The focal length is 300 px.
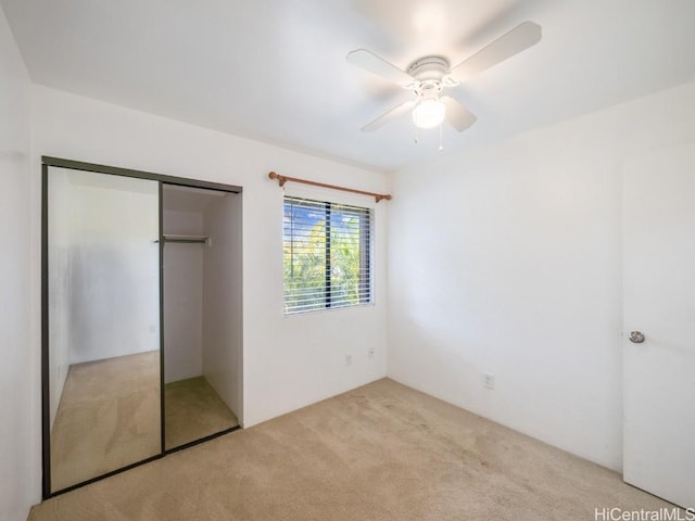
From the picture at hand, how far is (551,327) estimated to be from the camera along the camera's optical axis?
92.4 inches

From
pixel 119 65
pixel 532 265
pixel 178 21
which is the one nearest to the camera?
pixel 178 21

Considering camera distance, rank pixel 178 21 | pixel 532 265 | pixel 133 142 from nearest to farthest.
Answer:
pixel 178 21 → pixel 133 142 → pixel 532 265

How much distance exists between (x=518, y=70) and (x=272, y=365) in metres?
2.77

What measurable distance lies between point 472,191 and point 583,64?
4.20 feet

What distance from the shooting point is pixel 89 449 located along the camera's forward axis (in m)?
1.98

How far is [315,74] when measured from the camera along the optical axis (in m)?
1.68

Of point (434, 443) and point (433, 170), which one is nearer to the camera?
point (434, 443)

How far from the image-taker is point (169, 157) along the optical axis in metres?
2.21

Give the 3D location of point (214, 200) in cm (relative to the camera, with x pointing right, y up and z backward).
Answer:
(-138, 62, -311)

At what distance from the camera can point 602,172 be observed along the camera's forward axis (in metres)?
2.11

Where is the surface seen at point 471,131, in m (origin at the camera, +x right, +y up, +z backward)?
(1.01, 1.05, -2.45)

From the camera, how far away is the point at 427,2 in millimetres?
1200

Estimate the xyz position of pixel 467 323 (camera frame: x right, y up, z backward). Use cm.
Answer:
(115, -61, -288)

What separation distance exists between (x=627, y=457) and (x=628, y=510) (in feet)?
1.07

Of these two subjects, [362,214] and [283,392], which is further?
[362,214]

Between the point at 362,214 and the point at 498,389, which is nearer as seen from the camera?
the point at 498,389

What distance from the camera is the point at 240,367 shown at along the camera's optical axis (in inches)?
102

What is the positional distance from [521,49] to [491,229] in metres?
1.75

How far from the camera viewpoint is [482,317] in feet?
9.06

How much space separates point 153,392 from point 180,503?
781 millimetres

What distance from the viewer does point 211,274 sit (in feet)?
10.8

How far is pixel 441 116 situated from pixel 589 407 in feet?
7.46
